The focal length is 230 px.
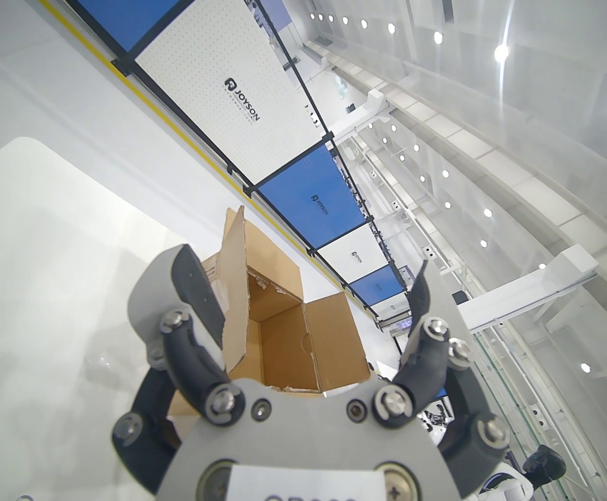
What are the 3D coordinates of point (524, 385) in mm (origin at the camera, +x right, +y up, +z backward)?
(5713, -3554, -5442)

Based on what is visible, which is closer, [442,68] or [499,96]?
[499,96]

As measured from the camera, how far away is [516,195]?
424.5cm

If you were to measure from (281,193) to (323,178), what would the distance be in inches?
22.30

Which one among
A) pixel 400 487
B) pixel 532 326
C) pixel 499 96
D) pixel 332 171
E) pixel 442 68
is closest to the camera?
pixel 400 487

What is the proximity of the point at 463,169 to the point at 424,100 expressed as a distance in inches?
81.07

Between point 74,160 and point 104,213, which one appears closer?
point 104,213

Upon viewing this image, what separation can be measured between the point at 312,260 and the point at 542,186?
4.636 m

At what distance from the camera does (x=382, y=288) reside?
5.187 metres

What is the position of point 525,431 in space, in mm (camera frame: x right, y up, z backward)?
(5677, -4715, -5197)

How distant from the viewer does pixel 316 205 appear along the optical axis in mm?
3157

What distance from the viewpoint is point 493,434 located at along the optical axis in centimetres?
6.0

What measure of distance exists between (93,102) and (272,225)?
2.048 meters

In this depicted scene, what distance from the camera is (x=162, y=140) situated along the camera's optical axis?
179.5cm

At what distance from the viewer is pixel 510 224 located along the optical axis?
4.771m

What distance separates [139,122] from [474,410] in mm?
2298

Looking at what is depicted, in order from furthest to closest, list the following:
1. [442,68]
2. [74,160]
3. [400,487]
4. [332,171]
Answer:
[442,68] → [332,171] → [74,160] → [400,487]

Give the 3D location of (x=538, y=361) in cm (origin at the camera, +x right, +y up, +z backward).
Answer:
(595.8, -287.7, -534.2)

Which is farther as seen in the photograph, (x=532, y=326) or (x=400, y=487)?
(x=532, y=326)

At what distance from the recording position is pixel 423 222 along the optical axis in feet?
22.890

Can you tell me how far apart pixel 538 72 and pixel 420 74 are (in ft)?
9.551

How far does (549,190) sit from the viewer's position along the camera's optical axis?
393.3 centimetres

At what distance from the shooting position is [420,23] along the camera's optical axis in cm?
447.4
